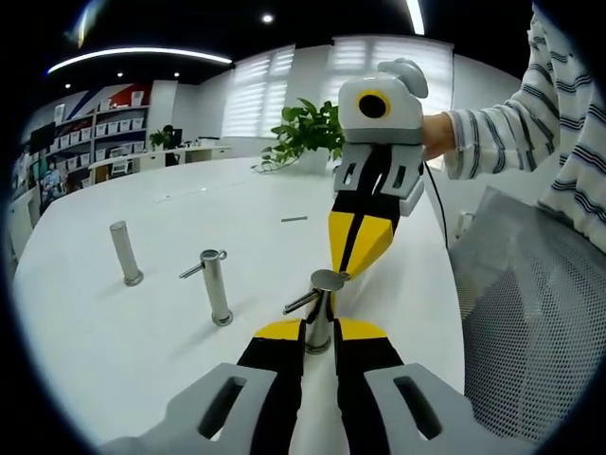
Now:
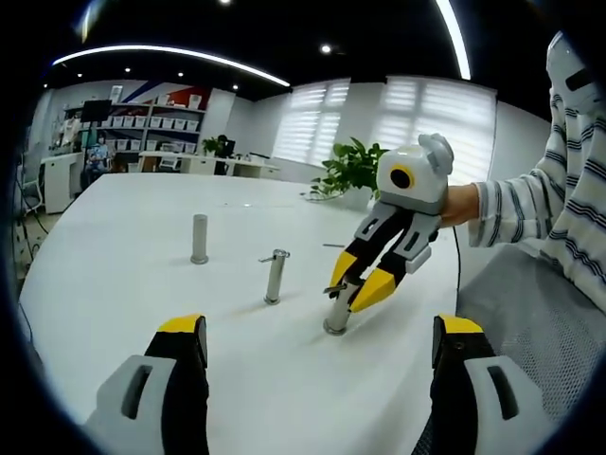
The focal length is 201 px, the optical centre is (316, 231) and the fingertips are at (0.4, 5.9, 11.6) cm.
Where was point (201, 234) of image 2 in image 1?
[125, 246]
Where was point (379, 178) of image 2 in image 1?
[344, 114]
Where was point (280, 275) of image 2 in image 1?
[219, 284]
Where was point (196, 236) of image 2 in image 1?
[119, 250]
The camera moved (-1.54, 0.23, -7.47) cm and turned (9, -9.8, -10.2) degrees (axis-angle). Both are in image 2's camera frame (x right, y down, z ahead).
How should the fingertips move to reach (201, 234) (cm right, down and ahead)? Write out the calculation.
Match in image 1: (125, 246)
Lens distortion: too large to triangulate
Depth by eye ≈ 22.8 cm
Right of the camera ≈ -14.8 cm
Down from the camera ≈ 0.4 cm
From the fingertips = (right, down, depth) - fingertips = (-14.8, 0.4, 22.8) - (0.4, 5.9, 11.6) = (-15.2, -5.5, 11.2) cm
If I closed now, would that point be between the fingertips? no
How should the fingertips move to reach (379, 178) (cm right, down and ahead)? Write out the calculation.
Match in image 1: (344, 114)
Lens distortion: too large to triangulate
Depth by eye ≈ 20.7 cm
Right of the camera ≈ 6.8 cm
Down from the camera ≈ -5.8 cm
From the fingertips = (right, down, depth) - fingertips = (6.8, -5.8, 20.7) - (0.4, 5.9, 11.6) = (6.4, -11.7, 9.1) cm
If I closed now, would that point be between the fingertips? no
